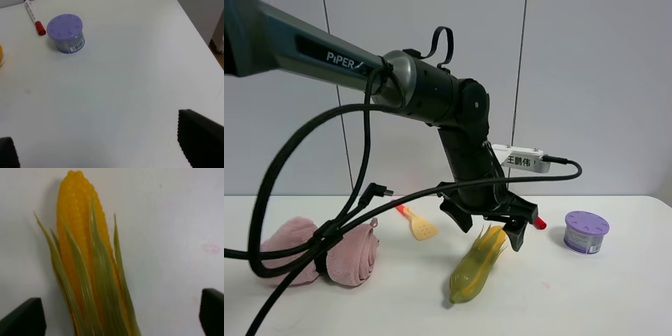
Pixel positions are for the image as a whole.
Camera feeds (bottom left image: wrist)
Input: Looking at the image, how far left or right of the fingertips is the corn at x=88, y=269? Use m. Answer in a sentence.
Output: The side-to-side move that centers the gripper on the corn at x=88, y=269 is 0.019 metres left.
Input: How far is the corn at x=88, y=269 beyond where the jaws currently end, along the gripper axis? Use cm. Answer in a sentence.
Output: The corn at x=88, y=269 lies ahead of the gripper tips, along the gripper axis, by 2.0 centimetres.
